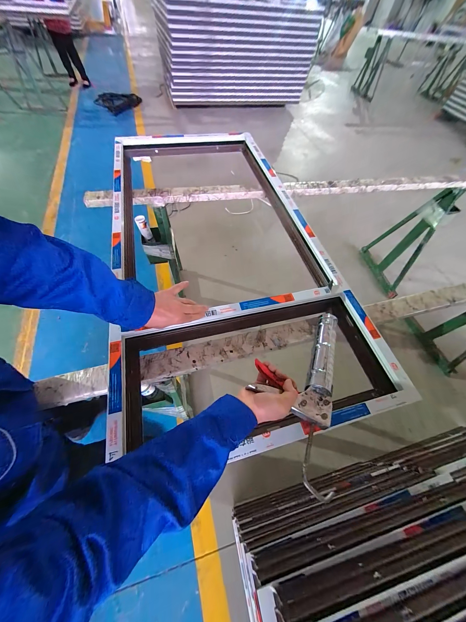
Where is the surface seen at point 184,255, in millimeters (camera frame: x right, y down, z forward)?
(-429, -493, 1895)

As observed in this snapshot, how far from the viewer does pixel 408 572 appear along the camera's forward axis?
344 millimetres

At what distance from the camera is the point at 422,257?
1.927 m

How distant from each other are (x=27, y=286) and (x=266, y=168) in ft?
3.444

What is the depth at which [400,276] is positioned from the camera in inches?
67.86

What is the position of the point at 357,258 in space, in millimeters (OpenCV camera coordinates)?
(1146, -483, 1964)

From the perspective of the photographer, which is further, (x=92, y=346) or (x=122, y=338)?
(x=92, y=346)

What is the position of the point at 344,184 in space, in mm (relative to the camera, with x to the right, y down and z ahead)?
(556, -631, 1067)

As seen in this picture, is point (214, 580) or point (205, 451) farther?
point (214, 580)

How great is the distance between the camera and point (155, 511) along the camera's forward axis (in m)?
0.271

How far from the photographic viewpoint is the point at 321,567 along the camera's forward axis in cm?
40.8

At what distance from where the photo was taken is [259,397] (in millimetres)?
405

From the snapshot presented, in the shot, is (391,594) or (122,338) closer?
(391,594)

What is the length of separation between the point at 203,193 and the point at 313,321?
2.403ft

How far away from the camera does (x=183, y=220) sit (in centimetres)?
204.5

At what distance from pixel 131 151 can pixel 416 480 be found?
5.842 ft

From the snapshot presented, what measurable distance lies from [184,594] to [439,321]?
6.548ft

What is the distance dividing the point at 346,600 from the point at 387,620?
0.058 m

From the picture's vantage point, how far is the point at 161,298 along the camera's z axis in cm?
46.5

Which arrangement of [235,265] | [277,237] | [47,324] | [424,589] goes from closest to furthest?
1. [424,589]
2. [47,324]
3. [235,265]
4. [277,237]

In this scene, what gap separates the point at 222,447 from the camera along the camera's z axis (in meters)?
0.347

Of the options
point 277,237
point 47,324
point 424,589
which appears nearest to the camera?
point 424,589

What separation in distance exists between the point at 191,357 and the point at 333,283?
1.529 feet
